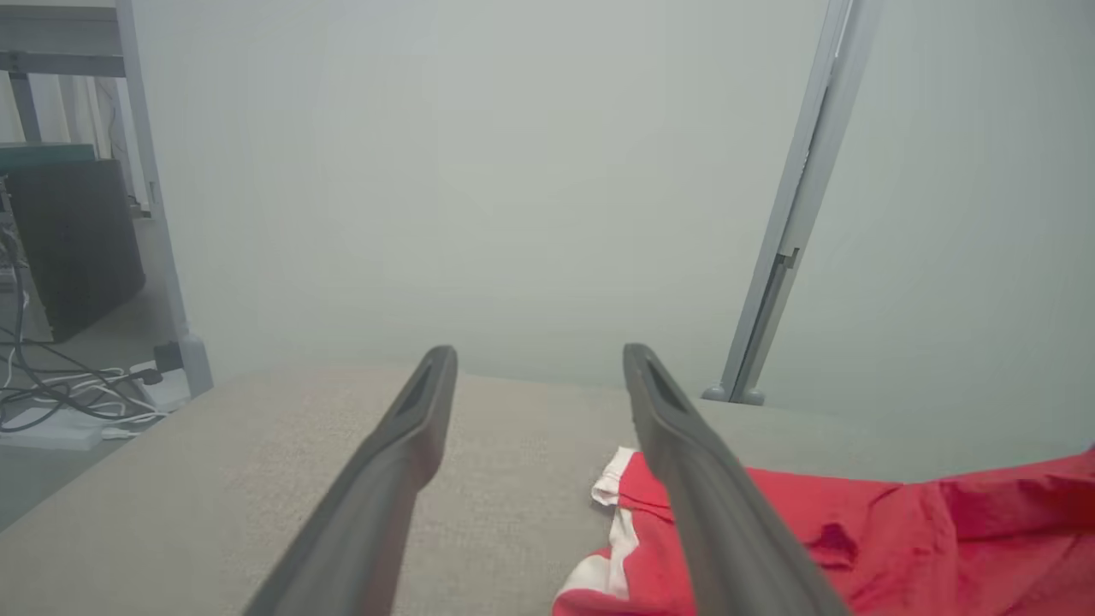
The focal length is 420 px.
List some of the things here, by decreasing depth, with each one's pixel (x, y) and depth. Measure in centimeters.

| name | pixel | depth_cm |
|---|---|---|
| white power strip | [172, 393] | 96.8 |
| white partition panel | [944, 281] | 67.8 |
| white partition panel | [535, 189] | 64.3 |

